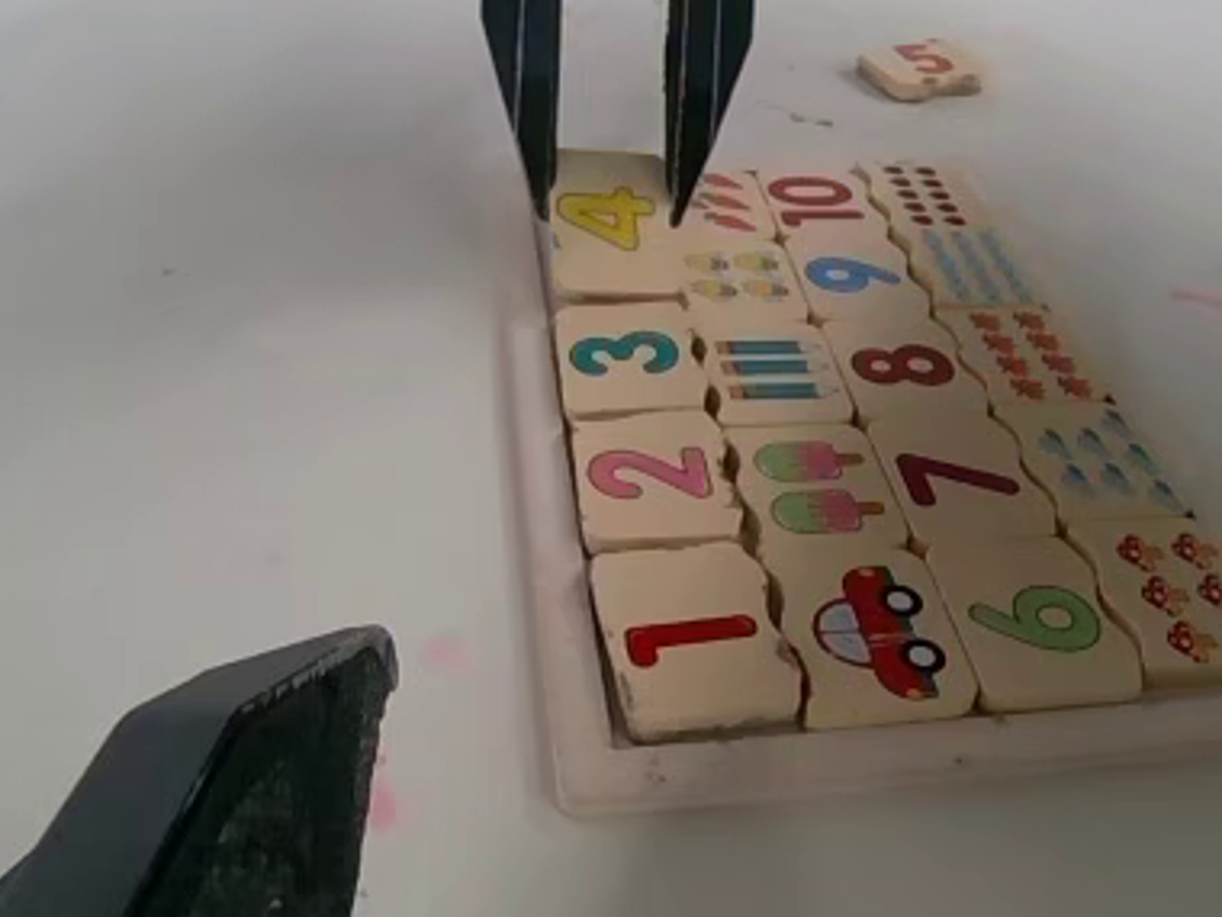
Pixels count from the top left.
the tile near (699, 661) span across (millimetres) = 26
